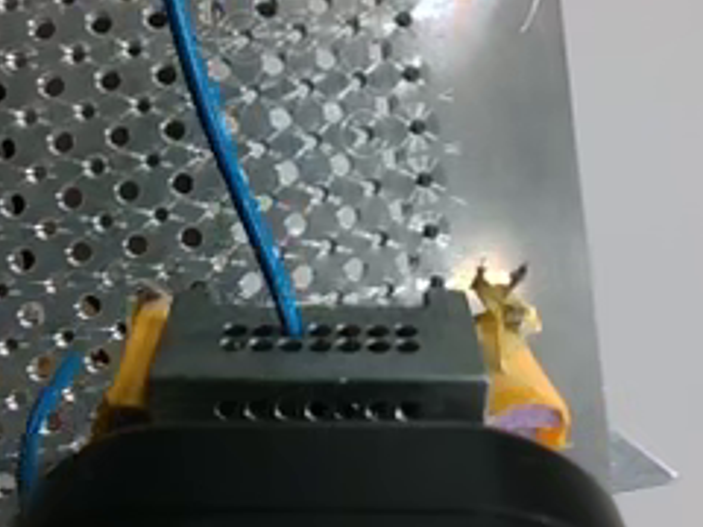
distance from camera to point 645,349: 37 centimetres
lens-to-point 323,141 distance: 33 centimetres
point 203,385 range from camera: 10 centimetres
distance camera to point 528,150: 34 centimetres
